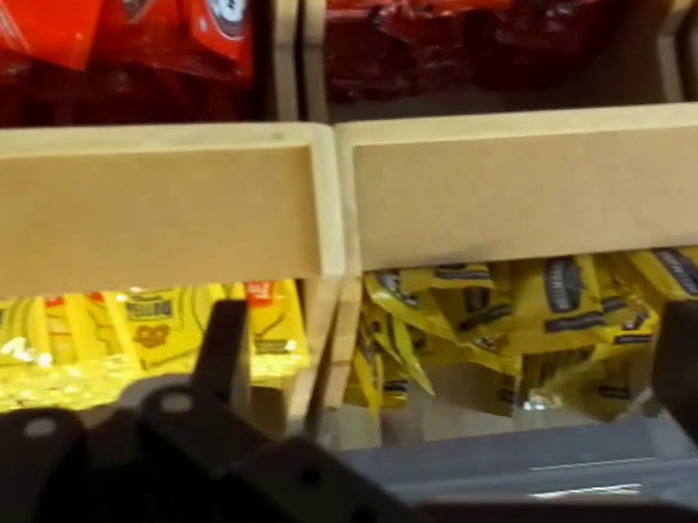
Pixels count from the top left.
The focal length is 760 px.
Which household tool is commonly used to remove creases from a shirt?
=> A clothes iron
Which lies at a shorter distance from the camera: point 68,451 or point 576,257?
=> Point 68,451 is the nearer one.
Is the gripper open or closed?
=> It appears to be open.
From this vantage point, how far off is point 165,137?
=> I'd say 9 inches.
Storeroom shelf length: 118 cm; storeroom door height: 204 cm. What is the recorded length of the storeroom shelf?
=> The storeroom shelf is recorded as 118 cm long.
Measure point 342,393 to the tray located at 571,182, straight line.
=> That's roughly 5 inches.
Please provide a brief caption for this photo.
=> Gripper above bins of red and yellow packets
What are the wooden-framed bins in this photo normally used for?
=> They are normally used for holding and sorting small items so that they are easy to pick out.
